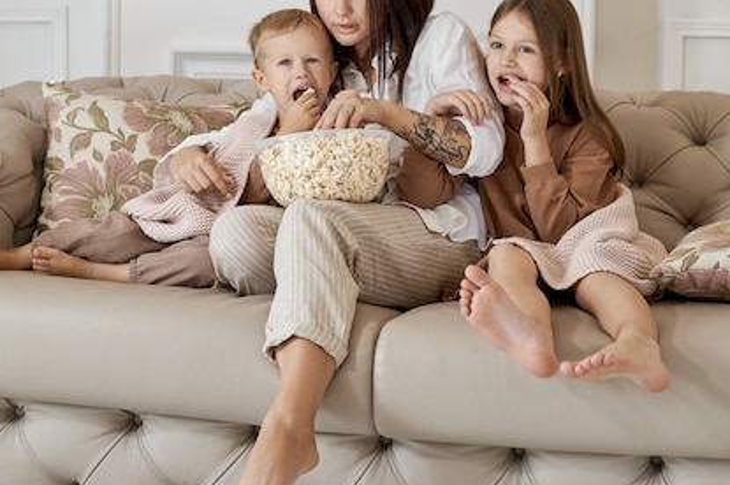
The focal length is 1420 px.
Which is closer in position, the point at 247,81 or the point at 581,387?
the point at 581,387

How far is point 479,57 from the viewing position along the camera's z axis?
8.05ft

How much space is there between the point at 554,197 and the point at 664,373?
50cm

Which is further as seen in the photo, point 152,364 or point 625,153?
point 625,153

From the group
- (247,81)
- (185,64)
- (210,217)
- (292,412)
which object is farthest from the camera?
(185,64)

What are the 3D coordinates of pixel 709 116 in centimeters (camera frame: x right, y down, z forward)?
(64, -23, 264)

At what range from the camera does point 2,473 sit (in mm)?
2187

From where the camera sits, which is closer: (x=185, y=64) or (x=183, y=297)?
(x=183, y=297)

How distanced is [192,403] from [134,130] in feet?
2.43

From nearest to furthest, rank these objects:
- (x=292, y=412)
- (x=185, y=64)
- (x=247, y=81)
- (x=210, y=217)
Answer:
1. (x=292, y=412)
2. (x=210, y=217)
3. (x=247, y=81)
4. (x=185, y=64)

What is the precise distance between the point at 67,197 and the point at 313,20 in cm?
55

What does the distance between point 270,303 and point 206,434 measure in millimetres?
214

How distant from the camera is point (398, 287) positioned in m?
2.17

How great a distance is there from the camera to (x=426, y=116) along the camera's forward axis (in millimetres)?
2316

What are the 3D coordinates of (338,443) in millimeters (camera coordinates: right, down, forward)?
(-38, 288, 2044)

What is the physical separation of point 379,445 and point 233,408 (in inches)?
8.6

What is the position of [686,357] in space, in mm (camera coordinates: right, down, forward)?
(427, 152, 1909)

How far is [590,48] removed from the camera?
11.4 ft

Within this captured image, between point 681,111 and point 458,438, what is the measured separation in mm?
989

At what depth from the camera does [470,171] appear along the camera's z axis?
2330mm

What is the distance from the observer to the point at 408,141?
2.31m

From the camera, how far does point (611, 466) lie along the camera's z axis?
197 cm

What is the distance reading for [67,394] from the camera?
2.08 meters
